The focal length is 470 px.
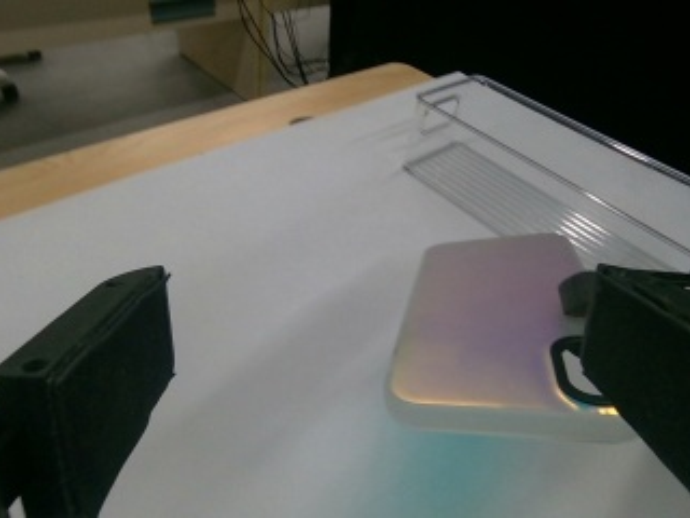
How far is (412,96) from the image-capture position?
22.69 inches

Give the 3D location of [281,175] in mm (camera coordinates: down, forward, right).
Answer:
(-75, 421, -58)

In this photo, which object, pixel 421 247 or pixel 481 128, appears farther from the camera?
pixel 481 128

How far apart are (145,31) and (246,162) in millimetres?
1170

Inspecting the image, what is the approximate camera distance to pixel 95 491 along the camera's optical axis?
0.065 metres

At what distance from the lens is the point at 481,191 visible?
444 mm

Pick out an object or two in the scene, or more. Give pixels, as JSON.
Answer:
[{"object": "case", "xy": [488, 324]}, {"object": "clear tray", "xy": [559, 171]}]

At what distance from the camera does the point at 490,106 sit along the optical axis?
1.917 ft

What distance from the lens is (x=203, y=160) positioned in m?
0.423

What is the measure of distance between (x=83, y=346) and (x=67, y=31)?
57.18 inches

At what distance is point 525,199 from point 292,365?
283 mm

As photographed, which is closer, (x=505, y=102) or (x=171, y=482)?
(x=171, y=482)

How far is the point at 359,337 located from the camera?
306mm

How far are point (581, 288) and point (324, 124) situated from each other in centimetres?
37.4

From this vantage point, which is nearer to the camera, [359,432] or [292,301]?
[359,432]

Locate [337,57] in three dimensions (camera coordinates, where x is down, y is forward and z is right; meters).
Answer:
(-0.652, 1.510, -0.025)

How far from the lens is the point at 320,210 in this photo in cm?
39.4

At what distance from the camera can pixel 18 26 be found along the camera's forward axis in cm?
110.8
